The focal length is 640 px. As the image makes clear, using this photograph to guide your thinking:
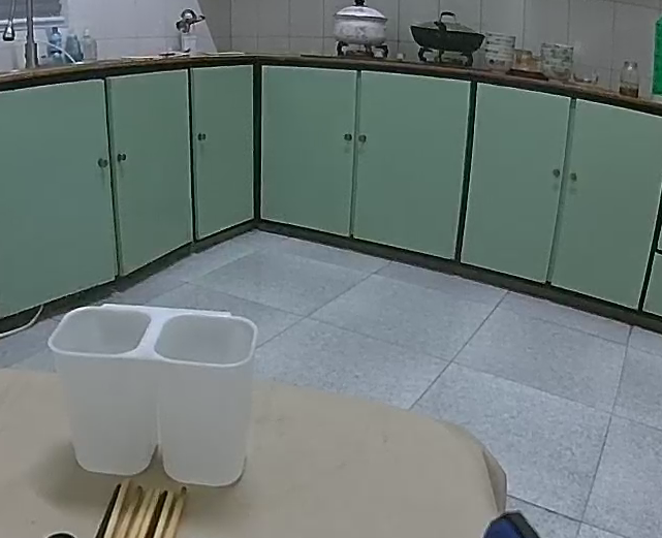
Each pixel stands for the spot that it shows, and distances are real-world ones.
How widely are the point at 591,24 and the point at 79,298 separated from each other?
2.28m

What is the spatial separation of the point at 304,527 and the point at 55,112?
1665 mm

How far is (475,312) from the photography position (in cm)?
213.3

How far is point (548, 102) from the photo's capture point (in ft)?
6.79

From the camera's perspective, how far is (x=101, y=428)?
454 mm

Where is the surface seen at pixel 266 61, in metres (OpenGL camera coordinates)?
(-0.246, 0.882, -2.582)

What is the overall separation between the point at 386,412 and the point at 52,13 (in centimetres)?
231.3

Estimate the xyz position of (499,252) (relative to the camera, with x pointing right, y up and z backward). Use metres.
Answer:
(0.636, 0.071, -2.337)

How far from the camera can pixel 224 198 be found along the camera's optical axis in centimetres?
260.2

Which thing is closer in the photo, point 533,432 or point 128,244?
point 533,432

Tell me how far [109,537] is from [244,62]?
2.37m

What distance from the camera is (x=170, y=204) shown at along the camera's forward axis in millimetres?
2286

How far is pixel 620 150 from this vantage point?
198.8 centimetres

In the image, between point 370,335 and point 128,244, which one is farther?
point 128,244

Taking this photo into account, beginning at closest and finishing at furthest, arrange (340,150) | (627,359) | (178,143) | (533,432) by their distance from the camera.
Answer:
(533,432) → (627,359) → (178,143) → (340,150)

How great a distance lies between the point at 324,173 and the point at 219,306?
844 millimetres

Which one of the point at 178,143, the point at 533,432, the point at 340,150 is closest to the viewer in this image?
the point at 533,432

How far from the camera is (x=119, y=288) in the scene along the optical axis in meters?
2.13

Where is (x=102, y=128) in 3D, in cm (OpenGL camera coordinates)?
(-71.6, 46.7, -191.6)

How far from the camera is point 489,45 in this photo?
2.25 meters

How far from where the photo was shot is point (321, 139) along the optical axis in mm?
2570

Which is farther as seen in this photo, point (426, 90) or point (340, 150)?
point (340, 150)

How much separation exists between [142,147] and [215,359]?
177.7cm
